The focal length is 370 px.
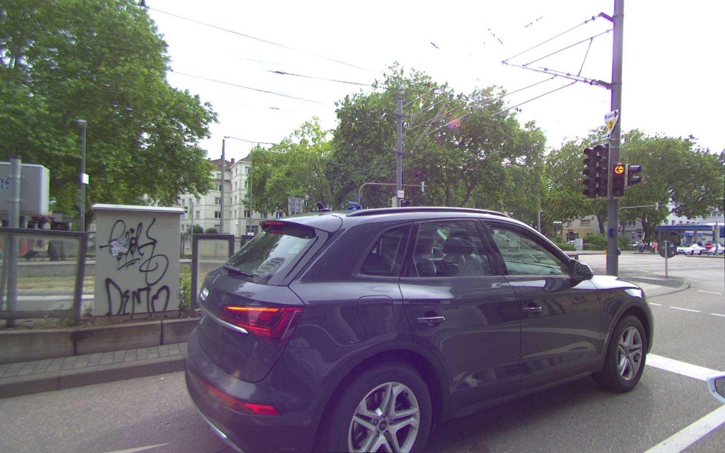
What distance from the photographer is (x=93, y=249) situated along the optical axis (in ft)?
12.8

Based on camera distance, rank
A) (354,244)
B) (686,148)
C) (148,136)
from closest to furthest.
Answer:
(354,244)
(148,136)
(686,148)

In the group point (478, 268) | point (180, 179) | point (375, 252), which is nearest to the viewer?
point (375, 252)

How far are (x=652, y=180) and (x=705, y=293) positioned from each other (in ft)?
203

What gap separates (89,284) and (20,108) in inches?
899

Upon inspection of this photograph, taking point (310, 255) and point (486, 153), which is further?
point (486, 153)

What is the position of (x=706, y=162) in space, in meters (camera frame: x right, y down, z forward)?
(54.06, -10.17, 58.91)

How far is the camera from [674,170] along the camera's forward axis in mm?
67754

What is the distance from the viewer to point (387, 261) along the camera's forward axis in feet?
7.63

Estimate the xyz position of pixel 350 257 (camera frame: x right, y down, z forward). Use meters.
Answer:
(-0.09, 0.16, 2.21)

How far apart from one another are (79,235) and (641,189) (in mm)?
73593

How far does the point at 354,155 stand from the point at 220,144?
18.7m

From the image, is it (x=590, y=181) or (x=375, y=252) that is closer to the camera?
(x=375, y=252)

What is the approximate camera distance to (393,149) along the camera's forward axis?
18135 mm

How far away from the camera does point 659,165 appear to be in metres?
61.6

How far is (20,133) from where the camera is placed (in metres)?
21.1

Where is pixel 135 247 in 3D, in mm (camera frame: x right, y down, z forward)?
(-2510, 193, 4067)

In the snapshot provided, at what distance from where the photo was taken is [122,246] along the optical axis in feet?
13.2

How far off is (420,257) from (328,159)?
1643 inches

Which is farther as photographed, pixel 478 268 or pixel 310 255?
pixel 478 268

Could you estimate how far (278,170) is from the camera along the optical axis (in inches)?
2364

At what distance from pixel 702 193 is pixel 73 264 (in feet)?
259

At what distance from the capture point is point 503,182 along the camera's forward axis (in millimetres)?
36726
